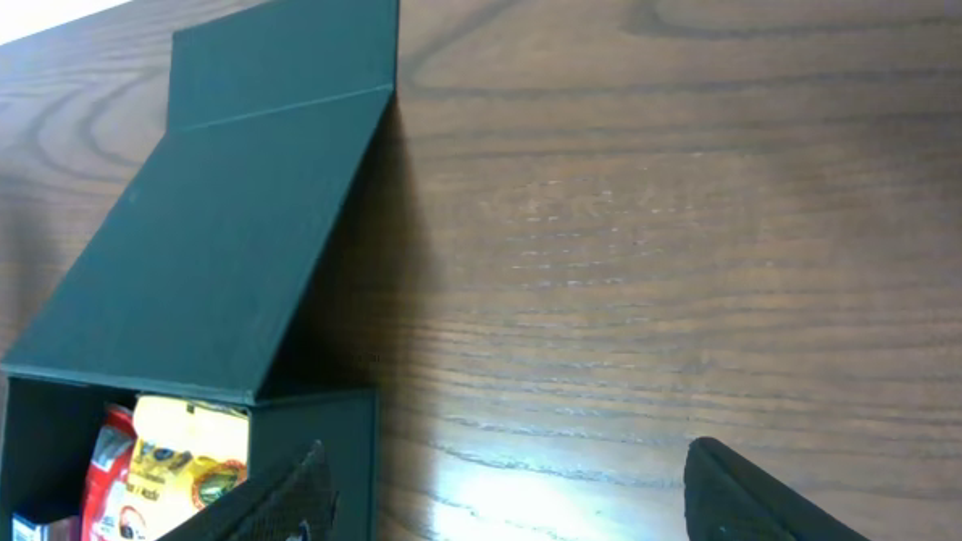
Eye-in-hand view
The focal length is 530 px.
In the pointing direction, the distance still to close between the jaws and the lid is 15cm.
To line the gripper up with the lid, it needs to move 17cm to the left.
